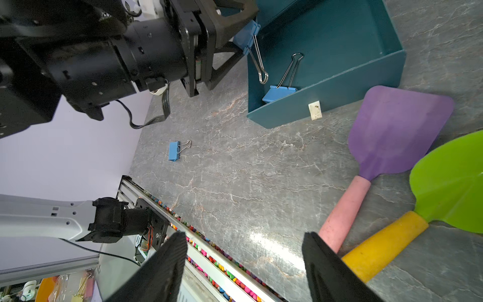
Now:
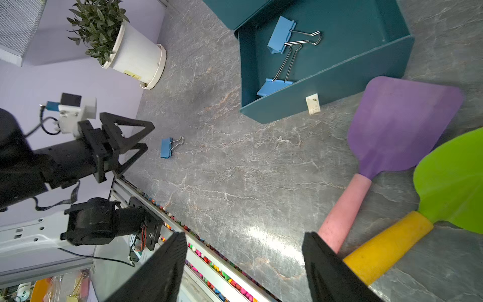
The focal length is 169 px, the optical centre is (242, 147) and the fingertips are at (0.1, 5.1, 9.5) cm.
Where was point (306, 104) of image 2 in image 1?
[308, 110]
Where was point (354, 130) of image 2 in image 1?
[355, 135]
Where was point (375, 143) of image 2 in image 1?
[374, 147]
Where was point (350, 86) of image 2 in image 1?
[350, 95]
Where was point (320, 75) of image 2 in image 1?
[322, 84]
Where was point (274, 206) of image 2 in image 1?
[278, 207]
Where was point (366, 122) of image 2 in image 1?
[366, 128]
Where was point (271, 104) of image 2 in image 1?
[276, 110]
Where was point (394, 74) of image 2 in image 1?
[391, 83]
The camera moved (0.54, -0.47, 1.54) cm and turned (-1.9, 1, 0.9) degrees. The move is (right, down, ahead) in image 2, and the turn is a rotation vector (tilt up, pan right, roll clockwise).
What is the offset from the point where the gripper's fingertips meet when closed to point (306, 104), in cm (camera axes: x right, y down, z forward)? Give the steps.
In image 1: (308, 110)
Lens distortion: small
Corrected for the turn = (308, 110) rotated by (1.9, -1, -0.9) degrees = (304, 103)
Parallax in x = 304 - 306 = -2 px, too small to triangulate
Depth: about 23.3 cm
Right of the camera: about 8.8 cm
Down from the camera: about -5.4 cm
From the fingertips = (right, down, depth) - fingertips = (8.8, -5.4, 23.3) - (0.1, 5.1, 9.5) = (8.7, -10.5, 13.8) cm
Between the fingers? no
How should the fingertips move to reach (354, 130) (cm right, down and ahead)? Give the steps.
In image 1: (355, 135)
Lens distortion: small
Corrected for the turn = (355, 135) rotated by (1.9, -1, -0.9) degrees = (351, 128)
Parallax in x = 351 - 354 = -3 px, too small to triangulate
Depth: about 19.7 cm
Right of the camera: about 13.1 cm
Down from the camera: about -1.7 cm
From the fingertips = (right, down, depth) - fingertips = (13.1, -1.7, 19.7) - (0.1, 5.1, 9.5) = (13.0, -6.8, 10.2) cm
Between the fingers? no
